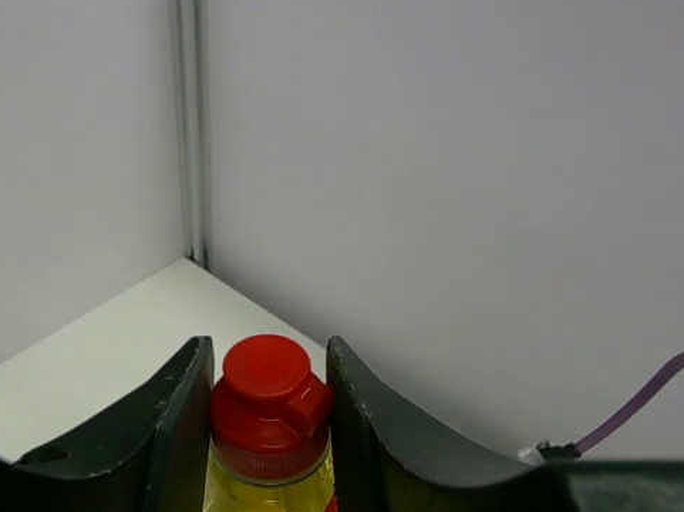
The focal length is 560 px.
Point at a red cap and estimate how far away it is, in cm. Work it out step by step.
Position in the image: (270, 403)
Edges: (271, 334), (271, 480)
Size in the image = 480 − 334 = 146 px
Real size ≈ 3.3 cm
Depth = focal length × real size ÷ size in the image = 560 × 3.3 ÷ 146 = 12.7 cm
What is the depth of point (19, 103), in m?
0.547
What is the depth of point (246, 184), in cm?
73.0
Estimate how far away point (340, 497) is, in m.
0.115
